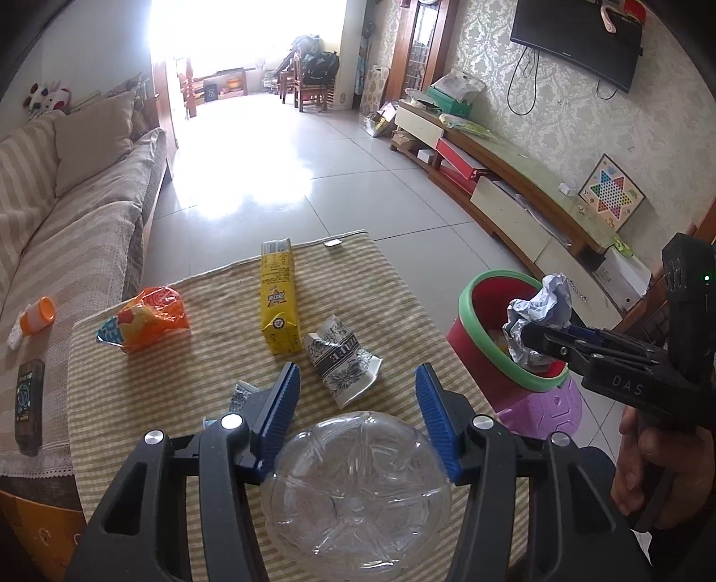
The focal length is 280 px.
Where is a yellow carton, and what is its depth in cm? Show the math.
Location: (279, 300)
Endpoints: (260, 299), (295, 296)
Size in pixels = √((295 − 260)² + (299 − 296)²) = 35 px
True size ≈ 3.8 cm
Distance = focal length × true size / size in pixels = 280 × 3.8 / 35 = 30.4 cm
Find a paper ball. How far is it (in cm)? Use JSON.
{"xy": [537, 313], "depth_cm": 17.0}
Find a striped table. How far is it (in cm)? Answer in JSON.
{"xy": [134, 403], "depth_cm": 23.2}
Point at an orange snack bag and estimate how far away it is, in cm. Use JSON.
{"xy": [143, 323], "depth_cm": 24.9}
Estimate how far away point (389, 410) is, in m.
0.282
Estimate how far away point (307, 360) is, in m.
0.307
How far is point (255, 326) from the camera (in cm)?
32.4
